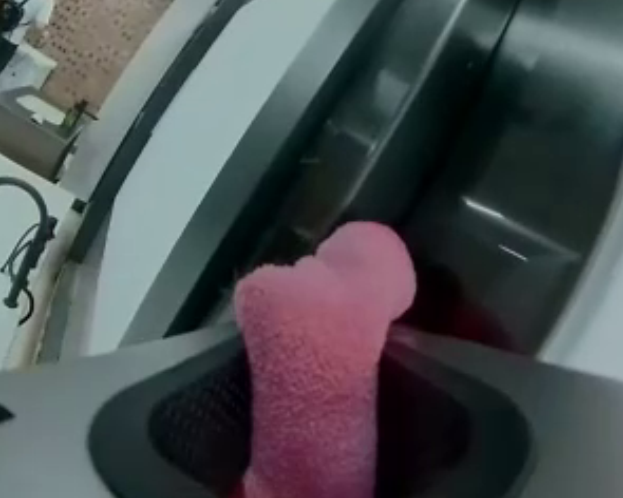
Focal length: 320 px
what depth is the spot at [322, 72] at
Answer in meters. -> About 0.145 m.
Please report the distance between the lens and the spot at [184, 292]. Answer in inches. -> Close to 6.5 in.
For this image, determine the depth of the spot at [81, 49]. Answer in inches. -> The camera is 99.1 in from the spot at [81, 49].
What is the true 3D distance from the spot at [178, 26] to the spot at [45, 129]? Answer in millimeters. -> My estimate is 1395 mm.
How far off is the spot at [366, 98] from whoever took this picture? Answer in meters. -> Depth: 0.136 m.
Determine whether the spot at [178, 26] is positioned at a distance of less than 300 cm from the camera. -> Yes
